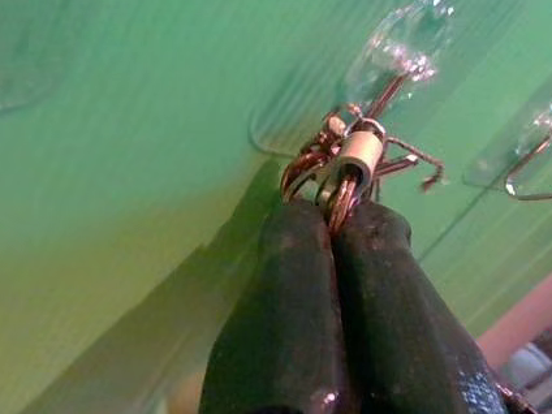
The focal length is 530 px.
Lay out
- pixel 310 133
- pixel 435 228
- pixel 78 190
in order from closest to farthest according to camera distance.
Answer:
pixel 78 190 → pixel 310 133 → pixel 435 228

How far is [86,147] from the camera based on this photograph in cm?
8.0

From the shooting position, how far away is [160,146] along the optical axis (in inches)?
3.49

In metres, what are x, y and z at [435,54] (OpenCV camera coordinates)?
(0.034, -0.032, 0.110)

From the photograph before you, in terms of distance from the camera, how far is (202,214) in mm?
108

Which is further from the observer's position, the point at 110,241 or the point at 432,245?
the point at 432,245

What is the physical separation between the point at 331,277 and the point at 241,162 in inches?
1.46

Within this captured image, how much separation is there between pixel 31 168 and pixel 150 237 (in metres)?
0.03

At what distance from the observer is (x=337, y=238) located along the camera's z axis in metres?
0.09

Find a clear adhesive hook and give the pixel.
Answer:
(406, 50)

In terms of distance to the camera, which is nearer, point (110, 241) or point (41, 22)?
point (41, 22)

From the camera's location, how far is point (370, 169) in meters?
0.09

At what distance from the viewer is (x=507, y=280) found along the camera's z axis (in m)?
0.33

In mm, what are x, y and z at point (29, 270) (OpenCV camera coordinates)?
(-42, 11, 91)

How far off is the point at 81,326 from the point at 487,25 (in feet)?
0.35

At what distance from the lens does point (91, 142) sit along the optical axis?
0.08 meters

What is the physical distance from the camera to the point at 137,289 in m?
0.11
